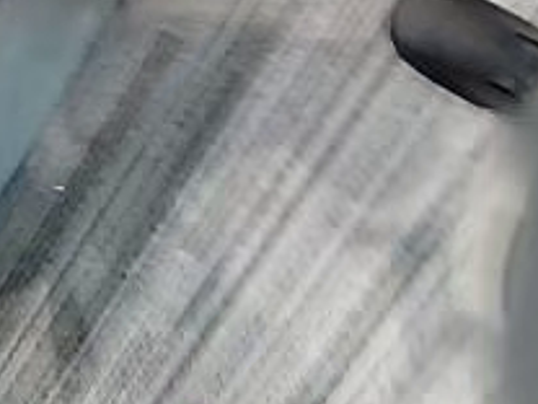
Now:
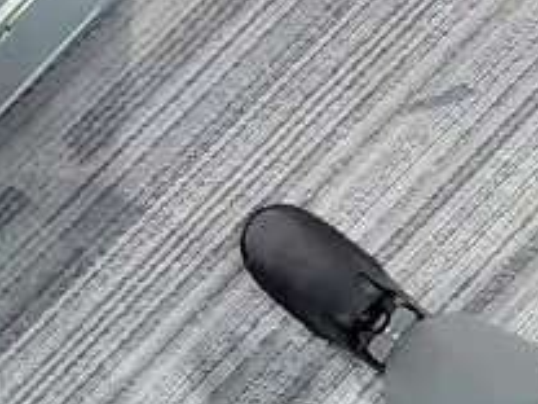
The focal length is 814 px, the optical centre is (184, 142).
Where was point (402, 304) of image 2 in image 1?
out of view
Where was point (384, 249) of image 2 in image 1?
out of view
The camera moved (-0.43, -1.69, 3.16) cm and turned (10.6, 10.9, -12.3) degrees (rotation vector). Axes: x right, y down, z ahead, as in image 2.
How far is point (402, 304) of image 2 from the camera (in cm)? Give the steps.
In image 1: out of view, so can't triangulate
Estimated depth ~ 54.1 cm
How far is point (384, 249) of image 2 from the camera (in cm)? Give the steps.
In image 1: out of view, so can't triangulate
Estimated depth ~ 57.0 cm
